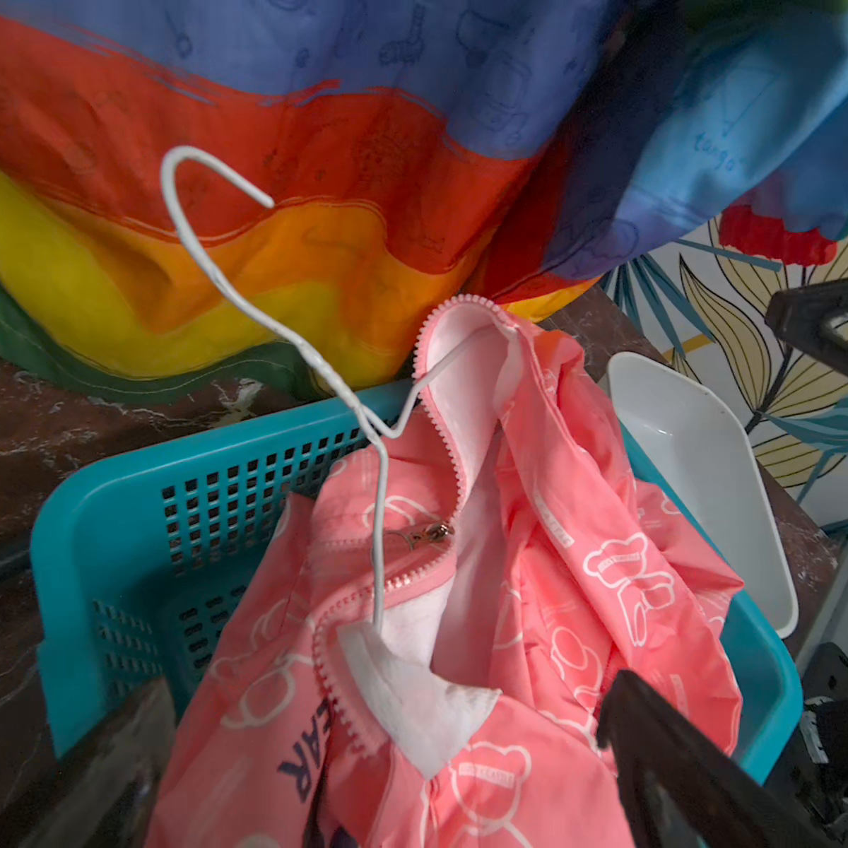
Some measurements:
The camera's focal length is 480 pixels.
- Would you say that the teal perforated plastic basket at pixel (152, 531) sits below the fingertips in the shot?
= no
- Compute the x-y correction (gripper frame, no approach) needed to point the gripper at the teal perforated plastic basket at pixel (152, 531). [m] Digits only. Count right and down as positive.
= [-0.119, +0.066]
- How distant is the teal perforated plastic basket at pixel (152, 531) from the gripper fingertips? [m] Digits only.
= 0.187
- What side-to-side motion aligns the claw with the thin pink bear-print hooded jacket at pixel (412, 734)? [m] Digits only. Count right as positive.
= +0.007
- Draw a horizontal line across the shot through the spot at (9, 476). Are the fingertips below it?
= yes
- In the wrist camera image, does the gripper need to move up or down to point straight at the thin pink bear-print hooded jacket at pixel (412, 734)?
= down
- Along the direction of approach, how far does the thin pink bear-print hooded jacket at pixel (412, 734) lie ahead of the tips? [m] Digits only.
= 0.024
